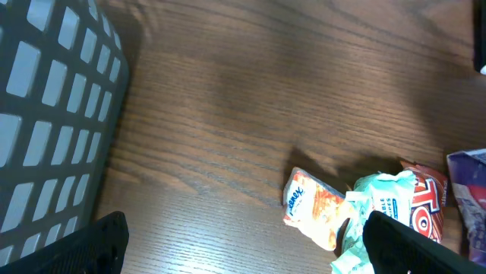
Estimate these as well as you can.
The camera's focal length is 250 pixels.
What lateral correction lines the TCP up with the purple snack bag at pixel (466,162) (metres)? right 0.218
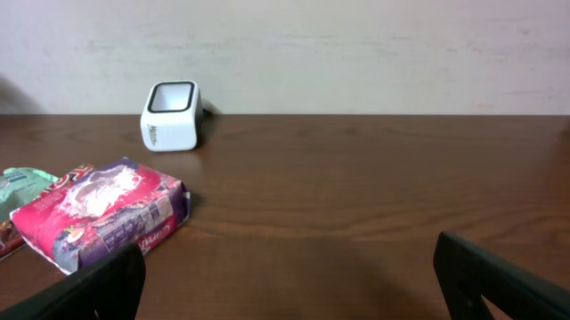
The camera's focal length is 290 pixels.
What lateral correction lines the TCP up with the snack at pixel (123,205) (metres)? left 0.158
